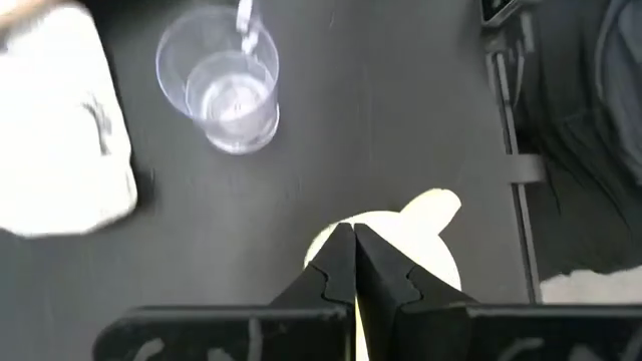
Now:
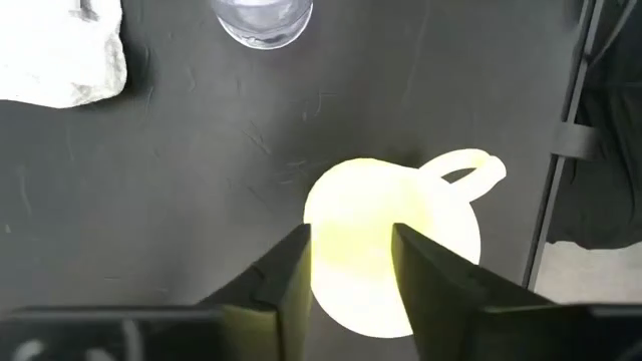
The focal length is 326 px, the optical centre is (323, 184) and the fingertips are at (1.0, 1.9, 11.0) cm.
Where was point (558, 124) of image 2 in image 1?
[505, 157]
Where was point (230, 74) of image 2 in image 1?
[222, 177]
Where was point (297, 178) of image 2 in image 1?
[297, 246]
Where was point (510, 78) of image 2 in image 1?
[452, 129]
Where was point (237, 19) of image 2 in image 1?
[222, 132]
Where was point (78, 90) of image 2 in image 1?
[100, 213]
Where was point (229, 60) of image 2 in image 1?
[219, 166]
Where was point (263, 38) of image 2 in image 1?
[245, 141]
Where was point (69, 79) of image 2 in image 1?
[94, 205]
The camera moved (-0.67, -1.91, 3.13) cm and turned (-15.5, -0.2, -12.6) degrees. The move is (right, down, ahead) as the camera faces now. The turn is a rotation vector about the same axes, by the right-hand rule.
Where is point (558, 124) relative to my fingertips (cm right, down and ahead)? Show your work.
In image 1: (505, 157)
Lens distortion: small
Corrected for the turn = (505, 157) rotated by (15.5, 0.2, 12.6) degrees = (526, 108)
Parallax in x = 526 − 558 = -32 px
Pixels from centre = 526 − 323 = 203 px
Depth = (focal length × move right − pixels from centre × move ahead) / parallax = (326 × (-0.67) − 203 × 3.13) / (-32) = (-218.42 − 635.39) / (-32) = -853.81 / (-32) = 26.7 cm
Right of the camera ≈ 19.5 cm
Down from the camera ≈ -4.9 cm
From the fingertips = (right, down, depth) − fingertips = (19.5, -4.9, 26.7) − (1.0, 1.9, 11.0) = (18.5, -6.8, 15.7) cm
Is that point where the fingertips would close? no
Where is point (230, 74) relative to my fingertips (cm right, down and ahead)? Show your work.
In image 1: (222, 177)
Lens distortion: small, but the shift is too small to rely on once the turn is undone
Depth ≈ 22.6 cm
Right of the camera = (x − centre x) × depth / focal length = (230 − 323) × 22.6 / 326 = -6.4 cm
Down from the camera = (y − centre y) × depth / focal length = (74 − 184) × 22.6 / 326 = -7.6 cm
From the fingertips = (right, down, depth) − fingertips = (-6.4, -7.6, 22.6) − (1.0, 1.9, 11.0) = (-7.4, -9.5, 11.6) cm
Is that point where the fingertips would close? no
